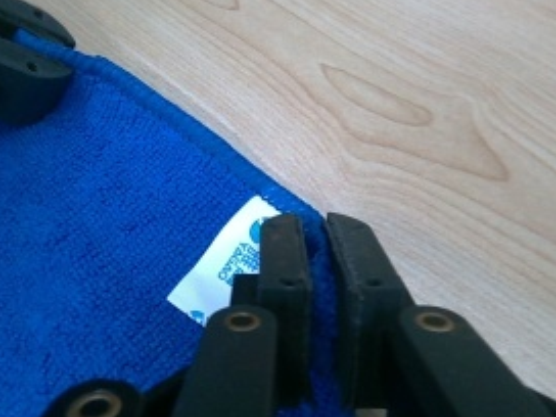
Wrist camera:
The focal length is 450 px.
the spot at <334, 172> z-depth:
0.12 meters
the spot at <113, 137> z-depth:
0.11 meters
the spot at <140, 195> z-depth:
0.10 meters
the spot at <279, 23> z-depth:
0.15 meters
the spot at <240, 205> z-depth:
0.10 meters
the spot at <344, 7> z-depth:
0.15 meters
